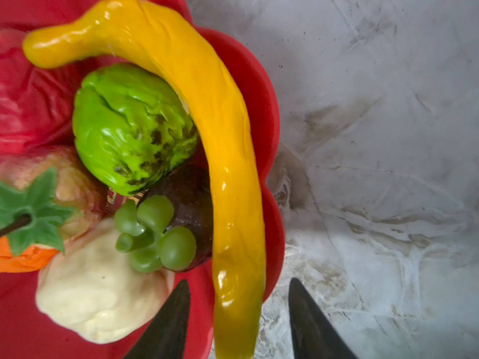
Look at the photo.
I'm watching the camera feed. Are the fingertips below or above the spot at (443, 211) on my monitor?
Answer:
The fingertips appear below the spot at (443, 211) in the picture.
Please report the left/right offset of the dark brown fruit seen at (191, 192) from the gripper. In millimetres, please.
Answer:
I'd say 27 millimetres to the left.
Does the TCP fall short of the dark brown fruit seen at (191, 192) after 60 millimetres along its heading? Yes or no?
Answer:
no
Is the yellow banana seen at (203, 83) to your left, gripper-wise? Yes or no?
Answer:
yes
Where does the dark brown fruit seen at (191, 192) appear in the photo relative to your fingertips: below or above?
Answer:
In the photo, the dark brown fruit seen at (191, 192) is above the fingertips.
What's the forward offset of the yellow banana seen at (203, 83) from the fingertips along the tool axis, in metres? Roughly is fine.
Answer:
0.03 metres or so.
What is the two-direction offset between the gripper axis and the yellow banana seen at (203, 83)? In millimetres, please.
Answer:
Shift 17 millimetres to the left and 80 millimetres up.
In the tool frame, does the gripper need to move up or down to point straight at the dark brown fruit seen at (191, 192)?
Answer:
The gripper should go up.
